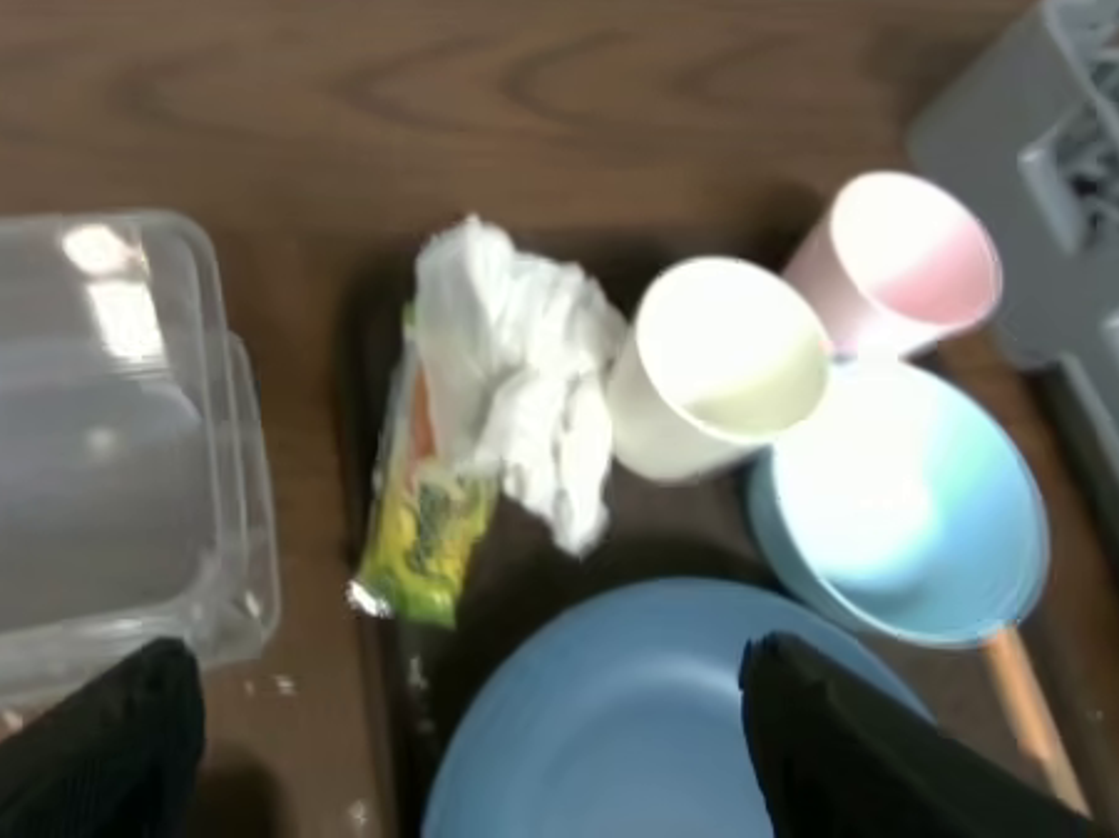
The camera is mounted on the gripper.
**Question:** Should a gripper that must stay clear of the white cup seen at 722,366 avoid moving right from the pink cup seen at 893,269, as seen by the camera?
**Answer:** no

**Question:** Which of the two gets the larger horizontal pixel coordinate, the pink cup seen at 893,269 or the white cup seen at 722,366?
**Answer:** the pink cup

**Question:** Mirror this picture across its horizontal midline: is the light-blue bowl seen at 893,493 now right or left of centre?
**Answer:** right

